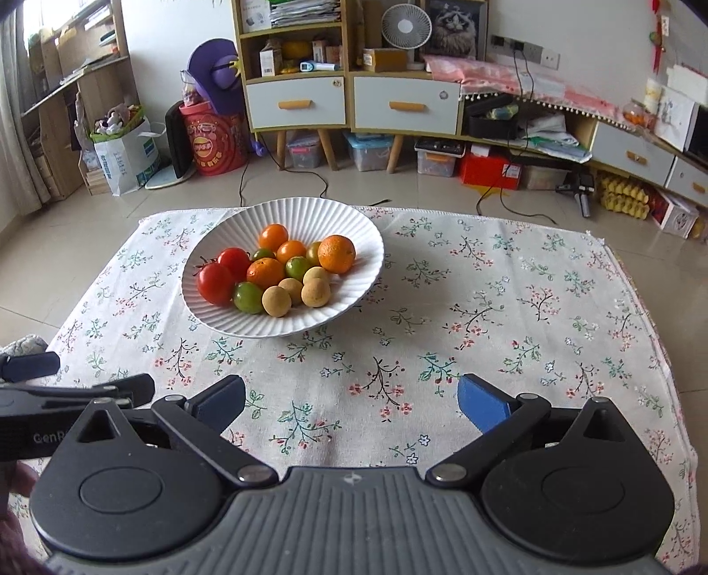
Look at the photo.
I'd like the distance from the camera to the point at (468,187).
1119 millimeters
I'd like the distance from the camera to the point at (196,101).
1081 millimeters
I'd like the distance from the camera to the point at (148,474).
48 millimeters
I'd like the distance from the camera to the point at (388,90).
922 millimeters
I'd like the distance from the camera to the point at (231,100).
1055 millimeters
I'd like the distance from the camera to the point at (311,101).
983 millimeters
